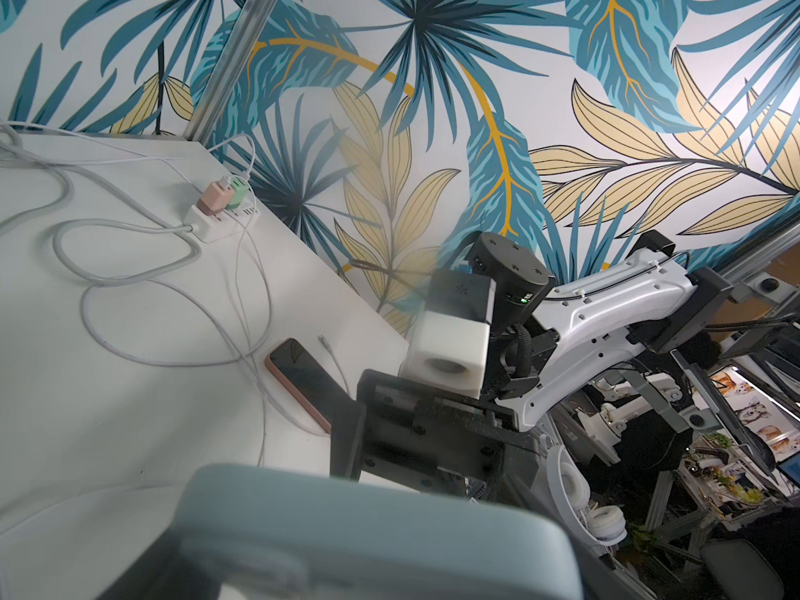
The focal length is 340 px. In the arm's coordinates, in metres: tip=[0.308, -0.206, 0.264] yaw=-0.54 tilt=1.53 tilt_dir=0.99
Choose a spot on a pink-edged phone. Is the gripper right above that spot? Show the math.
Pink-edged phone: at (300, 379)
Where the gripper would land: below the picture
Offset right in the picture ≈ 0.079 m
Offset up in the picture ≈ 0.294 m
Picture right, in the arm's axes = (cos(yaw), sin(yaw)) = (cos(-0.54), sin(-0.54)) = (0.858, -0.514)
Picture up, in the arm's axes = (-sin(yaw), cos(yaw)) = (0.514, 0.858)
Move = offset right × picture right + offset up × picture up = 0.079 × (0.858, -0.514) + 0.294 × (0.514, 0.858) = (0.219, 0.212) m
Target = tip + move = (0.308, -0.206) + (0.219, 0.212) = (0.527, 0.006) m
Distance to move = √(0.219² + 0.212²) = 0.305 m
Lined up (within 0.02 m)? 0.305 ≥ 0.02, so no
